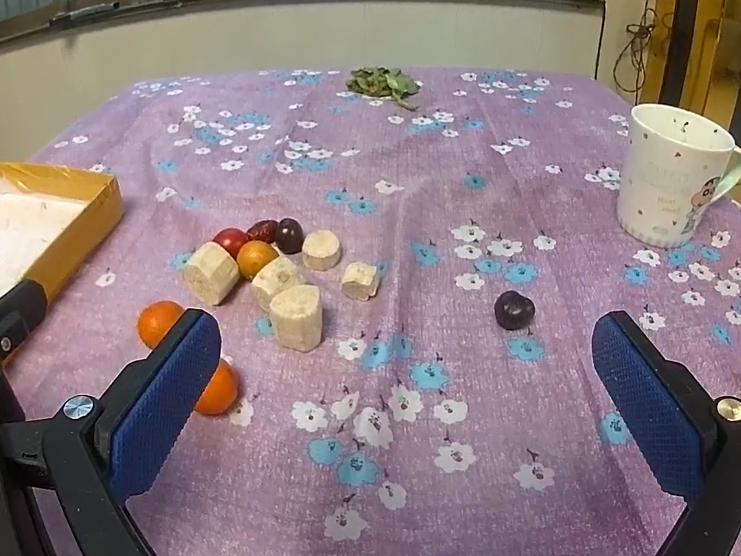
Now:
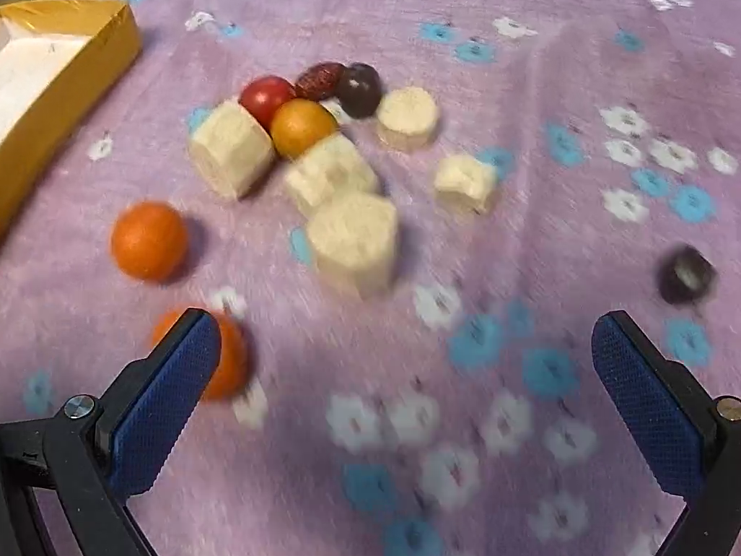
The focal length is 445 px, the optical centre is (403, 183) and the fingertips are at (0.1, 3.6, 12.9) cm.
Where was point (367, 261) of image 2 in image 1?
[307, 317]
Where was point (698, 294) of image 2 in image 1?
[528, 321]
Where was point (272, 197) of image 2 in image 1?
[240, 303]
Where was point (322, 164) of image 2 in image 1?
[274, 270]
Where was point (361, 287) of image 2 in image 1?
[304, 337]
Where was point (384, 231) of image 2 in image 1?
[314, 301]
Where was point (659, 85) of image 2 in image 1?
[497, 206]
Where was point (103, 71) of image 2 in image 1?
[100, 225]
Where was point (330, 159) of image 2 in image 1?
[278, 268]
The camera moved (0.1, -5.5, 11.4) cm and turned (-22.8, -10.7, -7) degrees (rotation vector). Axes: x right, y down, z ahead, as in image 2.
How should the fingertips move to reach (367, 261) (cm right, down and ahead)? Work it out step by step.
Same point in image 1: (307, 317)
Lens distortion: small
Without the rotation = (307, 317) rotated by (22.8, 10.7, 7) degrees = (390, 128)
Disparity in y = 128 - 261 = -133 px
Pixels from centre = 128 - 183 = -55 px
Depth = (focal length * move down - pixels from centre * move ahead) / disparity = (445 * (-5.5) - (-55) * 11.4) / (-133) = (-2447.5 - (-627)) / (-133) = -1820.5 / (-133) = 13.7 cm
Right of the camera = (x - centre x) * depth / focal length = (367 - 403) * 13.7 / 445 = -1.1 cm
Down from the camera = (y - centre y) * depth / focal length = (261 - 183) * 13.7 / 445 = 2.4 cm
Offset = (right, down, depth) - fingertips = (-1.1, 2.4, 13.7) - (0.1, 3.6, 12.9) = (-1.2, -1.2, 0.8) cm
Would the fingertips close on that exact spot? maybe
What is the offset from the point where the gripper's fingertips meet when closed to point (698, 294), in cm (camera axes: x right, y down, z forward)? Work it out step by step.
Same point in image 1: (528, 321)
Lens distortion: too large to triangulate
Depth by eye: about 14.7 cm
Right of the camera: about 12.0 cm
Down from the camera: about 4.5 cm
Offset = (right, down, depth) - fingertips = (12.0, 4.5, 14.7) - (0.1, 3.6, 12.9) = (11.9, 0.9, 1.8) cm
Would the fingertips close on that exact spot? no
